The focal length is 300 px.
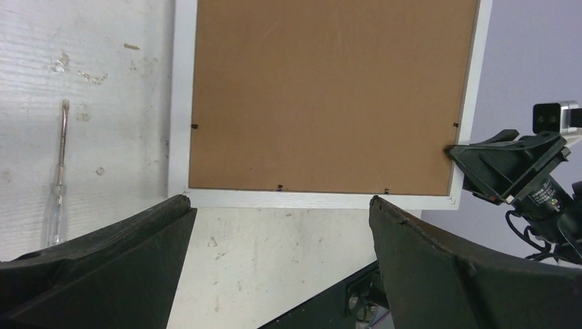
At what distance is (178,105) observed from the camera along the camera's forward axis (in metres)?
0.264

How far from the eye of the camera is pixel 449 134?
35.9 cm

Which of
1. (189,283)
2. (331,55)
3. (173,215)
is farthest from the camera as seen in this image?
(189,283)

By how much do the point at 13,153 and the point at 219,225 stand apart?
7.63 inches

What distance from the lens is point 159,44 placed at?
26.9 cm

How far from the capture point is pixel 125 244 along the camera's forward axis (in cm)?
9.0

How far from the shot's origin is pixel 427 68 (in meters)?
0.335

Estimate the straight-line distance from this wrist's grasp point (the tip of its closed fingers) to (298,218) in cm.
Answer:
29.8

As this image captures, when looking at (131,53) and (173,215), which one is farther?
(131,53)

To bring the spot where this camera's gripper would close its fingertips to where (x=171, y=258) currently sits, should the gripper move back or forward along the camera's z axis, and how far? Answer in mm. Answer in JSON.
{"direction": "back", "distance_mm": 27}

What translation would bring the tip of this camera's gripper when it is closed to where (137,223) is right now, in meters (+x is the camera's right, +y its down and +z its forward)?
(-0.047, 0.002, -0.047)

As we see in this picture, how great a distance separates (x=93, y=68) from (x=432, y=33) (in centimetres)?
33.9

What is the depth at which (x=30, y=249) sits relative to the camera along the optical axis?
225 millimetres

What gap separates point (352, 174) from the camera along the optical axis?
0.327 m

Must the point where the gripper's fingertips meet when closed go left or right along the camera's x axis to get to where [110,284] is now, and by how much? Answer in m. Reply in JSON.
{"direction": "left", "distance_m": 0.045}

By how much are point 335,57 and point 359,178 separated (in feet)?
0.432

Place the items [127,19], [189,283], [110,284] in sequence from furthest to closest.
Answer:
[189,283] → [127,19] → [110,284]

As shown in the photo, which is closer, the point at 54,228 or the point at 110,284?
the point at 110,284

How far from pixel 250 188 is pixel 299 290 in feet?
0.828

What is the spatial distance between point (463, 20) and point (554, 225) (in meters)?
0.280

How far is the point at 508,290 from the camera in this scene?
0.053 metres

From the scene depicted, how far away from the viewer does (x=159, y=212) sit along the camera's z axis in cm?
11.5

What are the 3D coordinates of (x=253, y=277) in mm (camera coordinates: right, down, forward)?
(-48, 145, 395)

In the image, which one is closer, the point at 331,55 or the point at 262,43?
the point at 262,43

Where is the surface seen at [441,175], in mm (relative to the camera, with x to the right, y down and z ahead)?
(188, 8, 364)

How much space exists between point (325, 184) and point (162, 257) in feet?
0.731

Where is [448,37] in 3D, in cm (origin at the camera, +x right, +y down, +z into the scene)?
(18.2, -15.0, 33.6)
